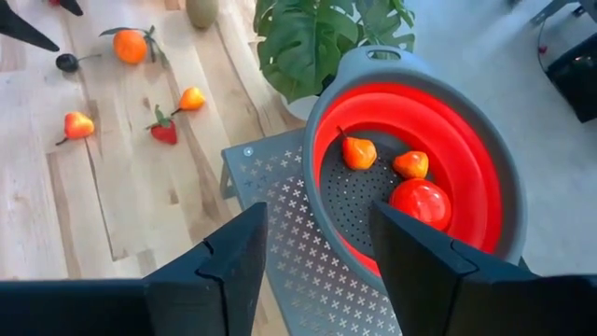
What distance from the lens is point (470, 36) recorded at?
86.07 inches

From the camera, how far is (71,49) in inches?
16.87

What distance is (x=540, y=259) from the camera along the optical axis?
1.61 meters

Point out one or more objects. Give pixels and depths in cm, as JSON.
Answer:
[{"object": "red bowl", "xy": [485, 177], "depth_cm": 28.3}]

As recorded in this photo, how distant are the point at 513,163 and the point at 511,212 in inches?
1.74

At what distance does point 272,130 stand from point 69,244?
292 millimetres

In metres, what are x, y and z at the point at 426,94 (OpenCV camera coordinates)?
(0.124, -0.069, 0.290)

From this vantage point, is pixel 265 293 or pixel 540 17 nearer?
pixel 265 293

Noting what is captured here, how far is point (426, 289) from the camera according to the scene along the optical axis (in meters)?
0.07

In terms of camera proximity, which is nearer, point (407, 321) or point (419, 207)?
point (407, 321)

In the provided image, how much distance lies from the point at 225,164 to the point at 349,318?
0.581 feet

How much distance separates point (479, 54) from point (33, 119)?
250.3cm

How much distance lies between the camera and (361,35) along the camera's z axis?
29.4 centimetres

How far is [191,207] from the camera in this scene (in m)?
0.39

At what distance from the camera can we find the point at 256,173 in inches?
11.37

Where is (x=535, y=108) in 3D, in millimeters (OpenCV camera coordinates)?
(1648, -399, 2072)

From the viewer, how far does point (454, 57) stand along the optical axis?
205.2cm

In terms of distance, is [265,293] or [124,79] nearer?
[265,293]
